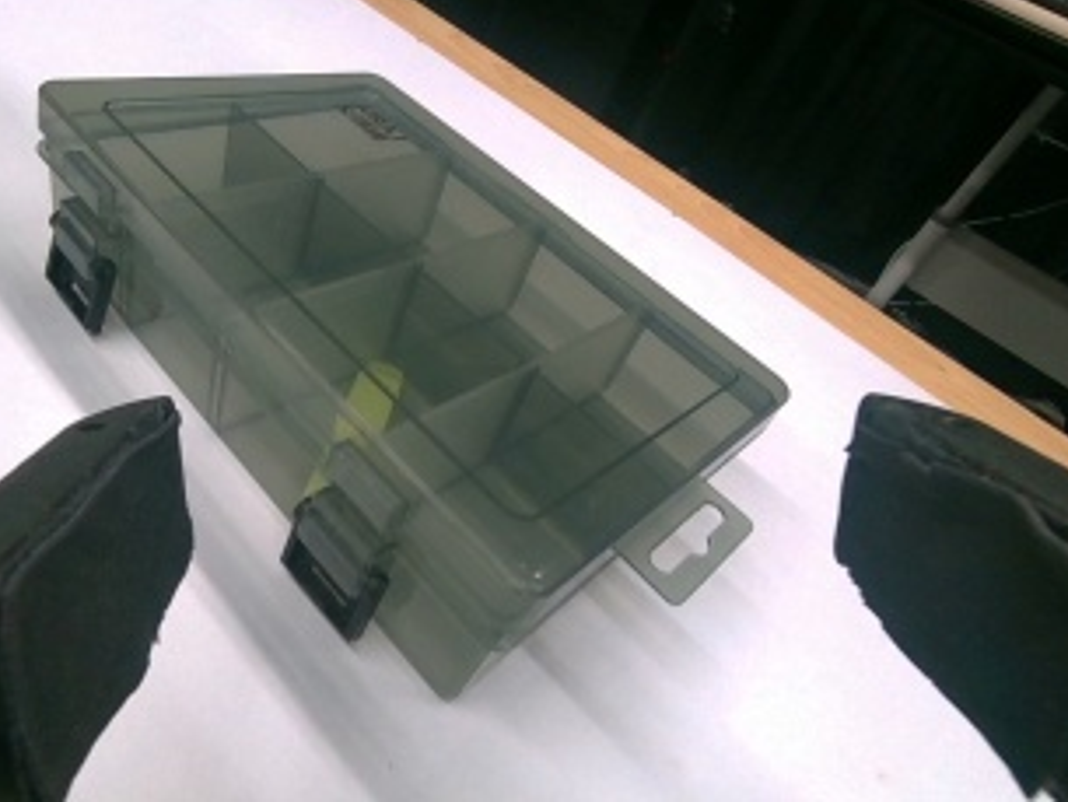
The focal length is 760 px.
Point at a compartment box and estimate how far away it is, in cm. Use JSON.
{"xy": [481, 408], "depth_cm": 19.5}
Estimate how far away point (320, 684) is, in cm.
16.9
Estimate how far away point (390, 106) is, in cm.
29.2
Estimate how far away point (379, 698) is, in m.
0.17
